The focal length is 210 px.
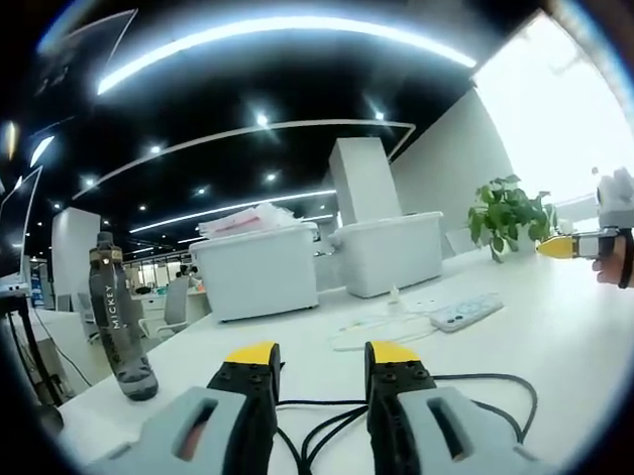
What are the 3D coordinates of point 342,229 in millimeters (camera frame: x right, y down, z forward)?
(81, -25, 666)

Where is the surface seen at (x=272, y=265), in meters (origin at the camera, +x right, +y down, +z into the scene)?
(-0.139, 0.087, 0.645)

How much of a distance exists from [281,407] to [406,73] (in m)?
3.035

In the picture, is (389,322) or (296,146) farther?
(296,146)

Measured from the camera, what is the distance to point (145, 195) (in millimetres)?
3437

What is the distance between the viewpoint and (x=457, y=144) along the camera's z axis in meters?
2.327

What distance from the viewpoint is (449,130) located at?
2.404 metres

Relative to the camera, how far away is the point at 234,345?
1.335ft

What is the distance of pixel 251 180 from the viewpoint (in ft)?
13.921

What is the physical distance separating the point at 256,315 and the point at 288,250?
236 mm

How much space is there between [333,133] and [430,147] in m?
1.654

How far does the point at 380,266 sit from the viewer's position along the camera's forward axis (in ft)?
2.161

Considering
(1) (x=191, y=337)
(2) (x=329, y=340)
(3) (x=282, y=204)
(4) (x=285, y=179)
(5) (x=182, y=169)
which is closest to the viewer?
(2) (x=329, y=340)

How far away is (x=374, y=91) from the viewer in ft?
7.448

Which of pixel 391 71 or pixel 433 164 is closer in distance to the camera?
pixel 391 71

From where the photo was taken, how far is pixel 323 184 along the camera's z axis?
4.971 metres

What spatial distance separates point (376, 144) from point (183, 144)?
2937mm

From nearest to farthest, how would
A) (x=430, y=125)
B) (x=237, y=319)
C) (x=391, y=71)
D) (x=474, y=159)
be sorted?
1. (x=237, y=319)
2. (x=391, y=71)
3. (x=474, y=159)
4. (x=430, y=125)

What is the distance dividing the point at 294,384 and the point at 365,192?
9.643 ft

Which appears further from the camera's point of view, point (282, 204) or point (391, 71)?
point (282, 204)

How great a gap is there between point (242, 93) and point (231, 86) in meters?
0.192

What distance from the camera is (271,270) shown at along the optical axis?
0.645 metres

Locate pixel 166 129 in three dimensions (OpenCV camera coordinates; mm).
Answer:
(-2128, -1513, 2140)
